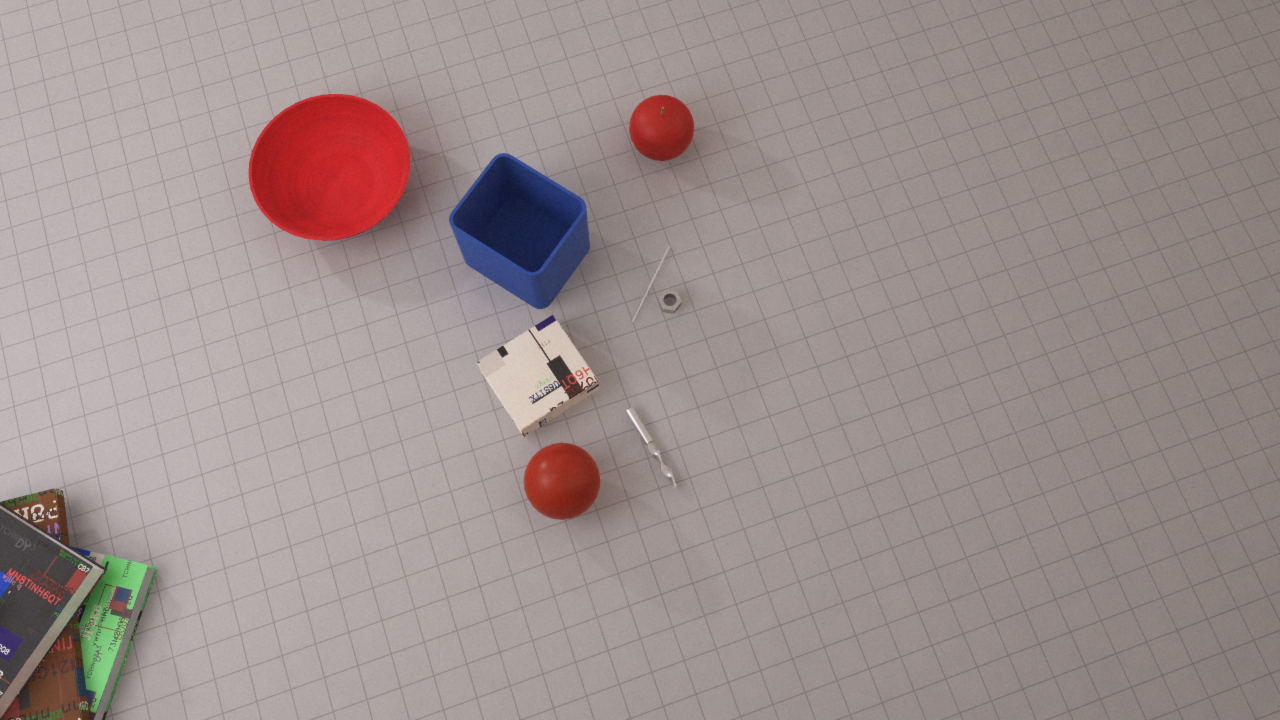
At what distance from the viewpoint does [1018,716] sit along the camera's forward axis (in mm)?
934

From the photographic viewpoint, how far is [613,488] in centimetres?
98.6

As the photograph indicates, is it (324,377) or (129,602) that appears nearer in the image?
(129,602)

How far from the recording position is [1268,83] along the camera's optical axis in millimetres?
1106

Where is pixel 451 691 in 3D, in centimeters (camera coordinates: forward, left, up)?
(93.6, 16.1, -28.3)

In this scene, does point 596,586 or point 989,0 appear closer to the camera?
point 596,586

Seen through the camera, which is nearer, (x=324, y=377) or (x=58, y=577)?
(x=58, y=577)

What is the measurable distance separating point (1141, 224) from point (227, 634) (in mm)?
927

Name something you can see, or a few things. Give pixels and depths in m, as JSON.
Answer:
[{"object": "nut", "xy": [673, 296], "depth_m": 1.032}]

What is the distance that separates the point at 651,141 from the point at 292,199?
1.146 ft

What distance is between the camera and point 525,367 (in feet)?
3.237

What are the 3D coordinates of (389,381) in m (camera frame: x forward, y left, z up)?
(1.013, 0.231, -0.020)

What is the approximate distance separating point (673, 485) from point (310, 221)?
0.428 meters

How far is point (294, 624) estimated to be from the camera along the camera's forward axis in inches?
37.44

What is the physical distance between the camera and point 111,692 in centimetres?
93.3

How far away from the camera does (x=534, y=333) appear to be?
0.996 metres

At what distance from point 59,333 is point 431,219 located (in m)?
0.360

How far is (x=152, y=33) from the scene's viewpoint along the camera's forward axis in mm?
1114
